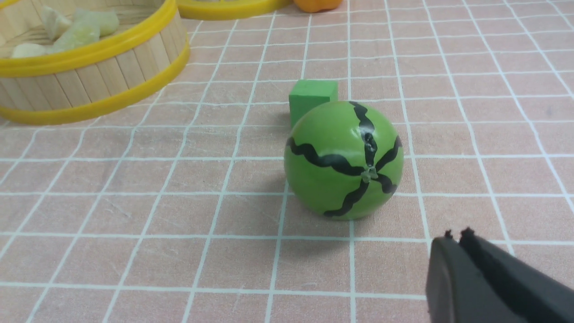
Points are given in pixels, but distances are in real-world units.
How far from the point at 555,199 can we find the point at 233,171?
0.758 feet

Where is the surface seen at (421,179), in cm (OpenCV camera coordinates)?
(9.9, 0.8, 30.1)

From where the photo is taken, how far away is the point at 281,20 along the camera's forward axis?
0.522 m

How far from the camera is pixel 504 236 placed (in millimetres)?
259

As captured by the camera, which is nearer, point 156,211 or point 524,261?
point 524,261

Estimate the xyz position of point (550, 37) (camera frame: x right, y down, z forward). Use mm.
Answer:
(273, -136, 424)

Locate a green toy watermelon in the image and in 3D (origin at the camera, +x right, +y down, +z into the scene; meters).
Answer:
(344,159), at (0.032, -0.004, 0.232)

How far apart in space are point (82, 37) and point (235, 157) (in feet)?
0.789

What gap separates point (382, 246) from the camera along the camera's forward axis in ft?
0.863

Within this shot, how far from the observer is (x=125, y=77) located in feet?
1.306

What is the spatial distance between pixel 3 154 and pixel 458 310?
0.421 m

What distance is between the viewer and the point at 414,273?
0.247m

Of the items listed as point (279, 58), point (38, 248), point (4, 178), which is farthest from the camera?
point (279, 58)

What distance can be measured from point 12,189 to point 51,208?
0.052 metres

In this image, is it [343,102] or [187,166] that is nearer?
[343,102]

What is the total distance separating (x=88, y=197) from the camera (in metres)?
0.326

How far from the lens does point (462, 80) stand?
38.4 centimetres

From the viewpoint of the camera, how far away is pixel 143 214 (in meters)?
0.306
